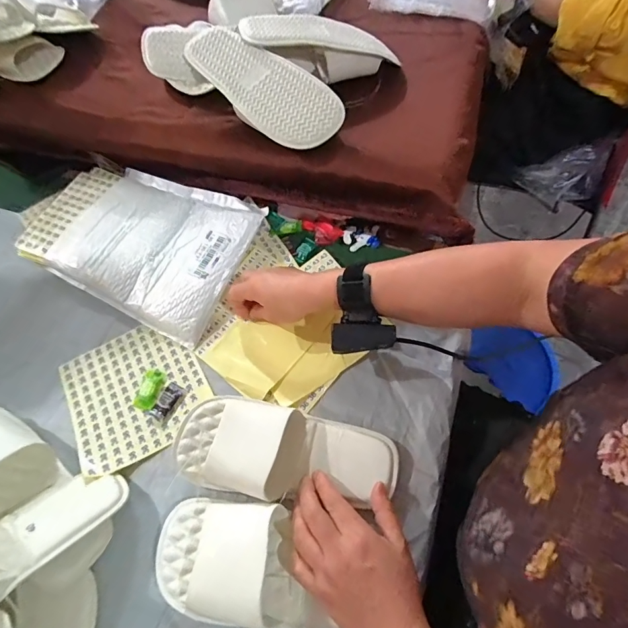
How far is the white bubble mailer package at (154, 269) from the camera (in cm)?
57.8
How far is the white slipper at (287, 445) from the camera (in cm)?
42.7
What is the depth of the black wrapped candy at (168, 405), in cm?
47.9
